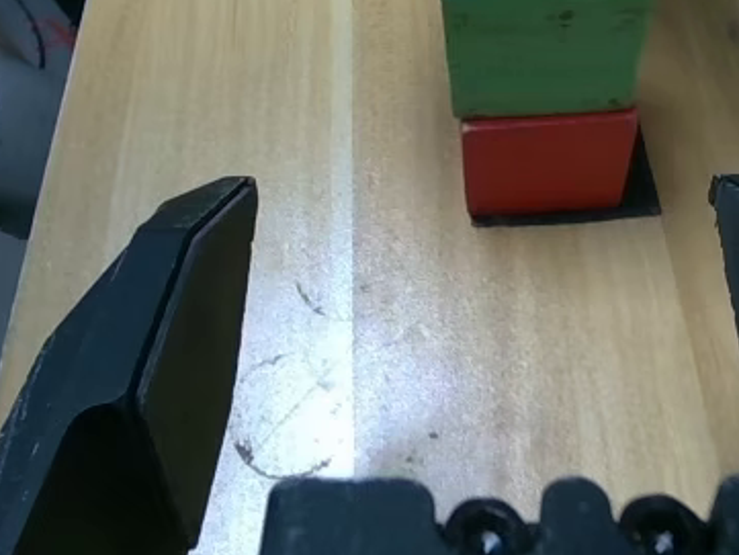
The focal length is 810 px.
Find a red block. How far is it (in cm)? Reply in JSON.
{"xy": [531, 164], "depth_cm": 19.2}
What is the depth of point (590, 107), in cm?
17.6
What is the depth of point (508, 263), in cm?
20.4
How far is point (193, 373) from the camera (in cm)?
9.4
